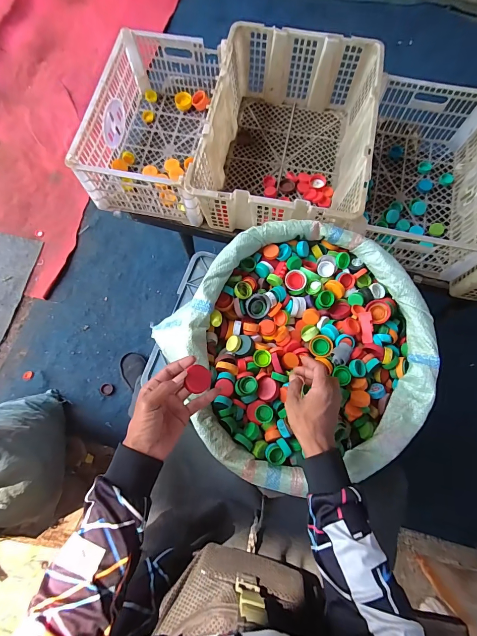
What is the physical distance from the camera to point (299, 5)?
1.682m

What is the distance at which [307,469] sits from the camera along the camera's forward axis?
1.396ft

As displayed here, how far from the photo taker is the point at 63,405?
1123 millimetres

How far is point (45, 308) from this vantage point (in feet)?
4.072

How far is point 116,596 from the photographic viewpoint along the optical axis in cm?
34.3

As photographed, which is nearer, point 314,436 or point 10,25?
point 314,436

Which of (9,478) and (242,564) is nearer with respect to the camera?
(242,564)

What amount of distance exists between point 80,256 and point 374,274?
3.756 ft

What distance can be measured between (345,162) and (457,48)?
175.0 cm

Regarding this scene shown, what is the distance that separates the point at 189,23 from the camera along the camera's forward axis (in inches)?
61.59

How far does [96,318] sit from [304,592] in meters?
1.110

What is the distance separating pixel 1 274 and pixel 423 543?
1839mm

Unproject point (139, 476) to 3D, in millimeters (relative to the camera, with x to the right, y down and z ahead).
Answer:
(-122, 197, 393)

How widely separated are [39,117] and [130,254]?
2.671 feet

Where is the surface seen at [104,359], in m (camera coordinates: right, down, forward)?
(-0.501, 0.155, 1.181)

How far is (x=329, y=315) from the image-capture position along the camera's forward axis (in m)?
0.606

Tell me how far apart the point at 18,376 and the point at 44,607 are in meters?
1.065

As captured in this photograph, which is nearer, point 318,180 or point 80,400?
point 318,180

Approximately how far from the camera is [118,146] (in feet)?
2.696

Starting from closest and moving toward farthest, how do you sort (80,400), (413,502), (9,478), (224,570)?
1. (224,570)
2. (9,478)
3. (80,400)
4. (413,502)

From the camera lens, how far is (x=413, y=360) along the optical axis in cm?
53.3

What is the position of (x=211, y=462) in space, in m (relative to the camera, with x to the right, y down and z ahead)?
(-0.050, 0.270, 0.590)

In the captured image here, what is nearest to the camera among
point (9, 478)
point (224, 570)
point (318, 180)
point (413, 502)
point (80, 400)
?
point (224, 570)
